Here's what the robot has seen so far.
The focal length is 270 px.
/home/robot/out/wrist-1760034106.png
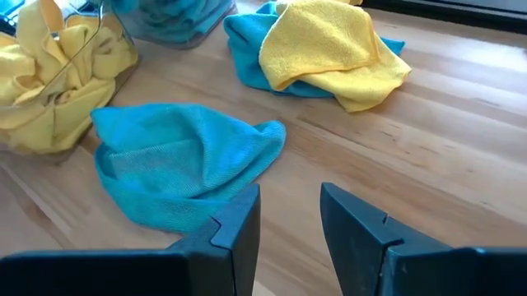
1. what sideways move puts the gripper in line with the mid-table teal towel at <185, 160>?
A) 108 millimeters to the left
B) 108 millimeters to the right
A)
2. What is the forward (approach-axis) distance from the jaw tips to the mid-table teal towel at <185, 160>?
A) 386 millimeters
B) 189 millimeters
B)
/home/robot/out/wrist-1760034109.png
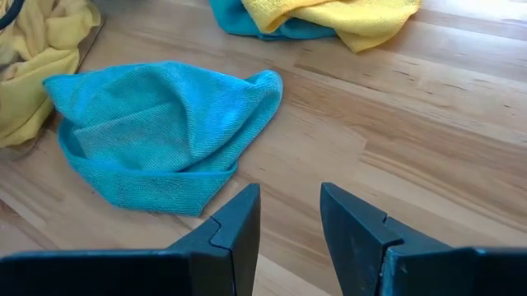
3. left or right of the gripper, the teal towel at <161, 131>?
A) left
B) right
A)
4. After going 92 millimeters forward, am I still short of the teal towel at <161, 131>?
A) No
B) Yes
B)
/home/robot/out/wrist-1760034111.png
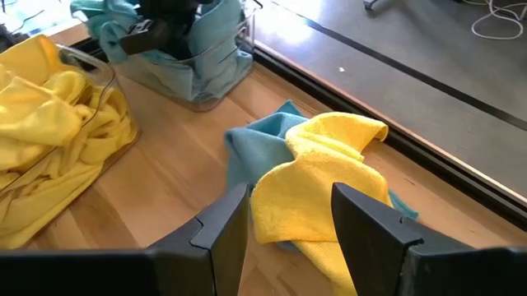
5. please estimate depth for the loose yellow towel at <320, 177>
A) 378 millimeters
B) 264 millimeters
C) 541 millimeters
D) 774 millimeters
B)
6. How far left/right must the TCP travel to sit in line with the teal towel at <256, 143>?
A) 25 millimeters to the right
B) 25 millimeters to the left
B)
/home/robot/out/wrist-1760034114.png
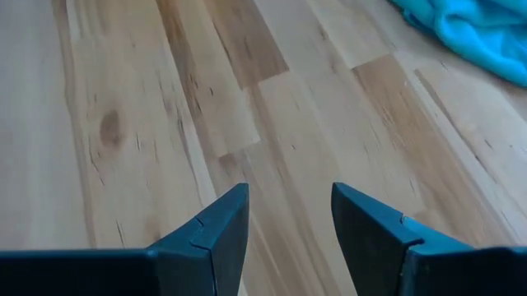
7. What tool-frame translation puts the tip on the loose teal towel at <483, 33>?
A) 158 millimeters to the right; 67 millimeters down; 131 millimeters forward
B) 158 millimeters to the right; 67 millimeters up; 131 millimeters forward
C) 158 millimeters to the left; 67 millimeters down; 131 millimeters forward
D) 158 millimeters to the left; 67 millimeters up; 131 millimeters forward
B)
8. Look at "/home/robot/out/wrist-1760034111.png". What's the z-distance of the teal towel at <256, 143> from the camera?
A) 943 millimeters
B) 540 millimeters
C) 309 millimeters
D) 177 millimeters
C)
